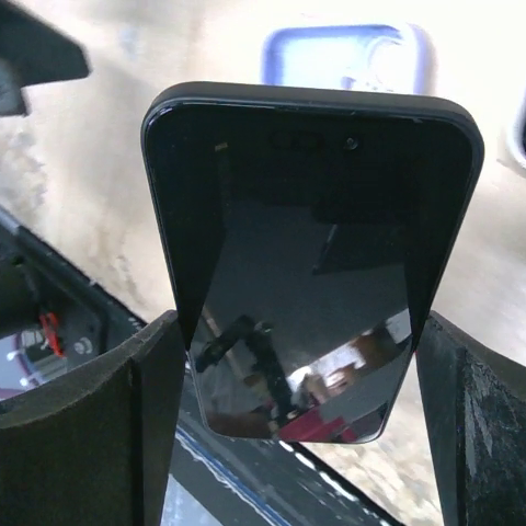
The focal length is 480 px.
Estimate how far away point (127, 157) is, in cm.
29.9
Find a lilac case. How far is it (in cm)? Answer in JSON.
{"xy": [317, 57], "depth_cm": 20.6}
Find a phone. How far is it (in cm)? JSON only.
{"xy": [313, 181], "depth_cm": 10.1}
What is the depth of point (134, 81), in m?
0.275
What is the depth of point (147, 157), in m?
0.099
